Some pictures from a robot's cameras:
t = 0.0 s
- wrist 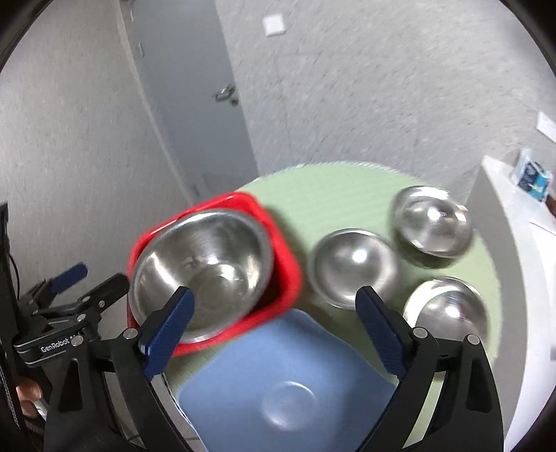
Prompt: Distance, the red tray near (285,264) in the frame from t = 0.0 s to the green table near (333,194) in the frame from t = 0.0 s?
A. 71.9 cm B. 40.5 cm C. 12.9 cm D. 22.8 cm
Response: D

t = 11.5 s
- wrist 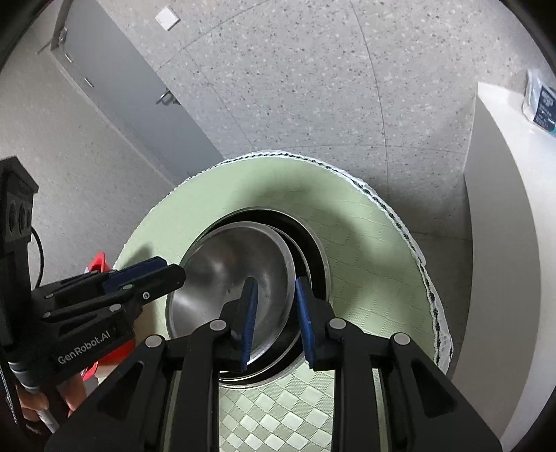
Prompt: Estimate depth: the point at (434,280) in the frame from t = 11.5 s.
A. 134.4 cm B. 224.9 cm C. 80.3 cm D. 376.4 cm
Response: C

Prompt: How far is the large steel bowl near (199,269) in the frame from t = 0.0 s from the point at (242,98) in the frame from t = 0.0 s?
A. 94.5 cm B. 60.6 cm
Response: A

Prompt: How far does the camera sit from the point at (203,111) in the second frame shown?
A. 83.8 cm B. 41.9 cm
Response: A

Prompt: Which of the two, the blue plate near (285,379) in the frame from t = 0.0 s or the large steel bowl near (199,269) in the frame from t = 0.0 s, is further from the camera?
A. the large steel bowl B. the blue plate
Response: A

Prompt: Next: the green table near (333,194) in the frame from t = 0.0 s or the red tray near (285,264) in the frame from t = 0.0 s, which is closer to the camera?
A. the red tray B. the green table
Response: A

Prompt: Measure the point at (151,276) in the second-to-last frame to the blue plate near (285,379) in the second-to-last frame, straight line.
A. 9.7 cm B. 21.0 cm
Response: B

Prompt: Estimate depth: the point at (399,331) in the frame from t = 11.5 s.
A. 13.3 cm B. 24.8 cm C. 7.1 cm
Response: A

